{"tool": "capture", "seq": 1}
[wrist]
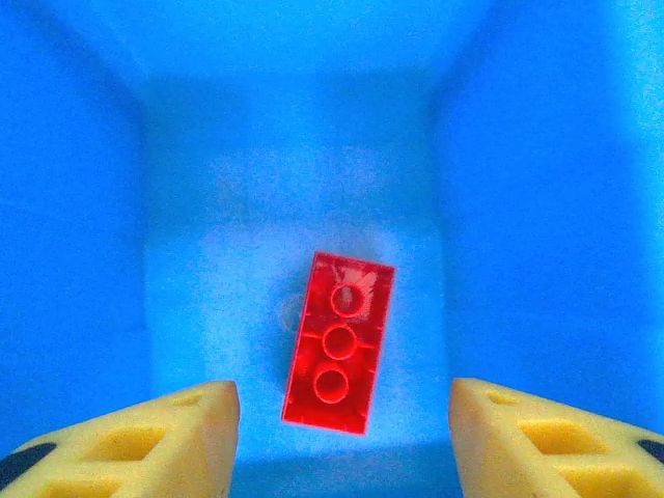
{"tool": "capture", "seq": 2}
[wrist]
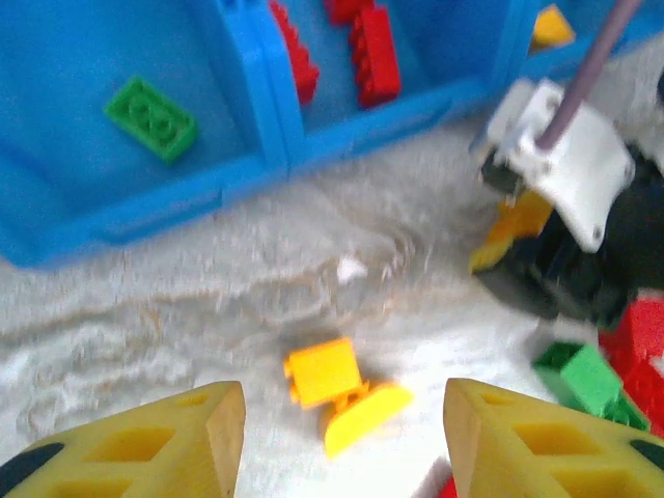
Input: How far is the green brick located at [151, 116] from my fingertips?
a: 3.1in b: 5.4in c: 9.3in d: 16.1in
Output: c
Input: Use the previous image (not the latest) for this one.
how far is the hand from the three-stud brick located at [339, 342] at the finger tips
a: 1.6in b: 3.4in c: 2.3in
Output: c
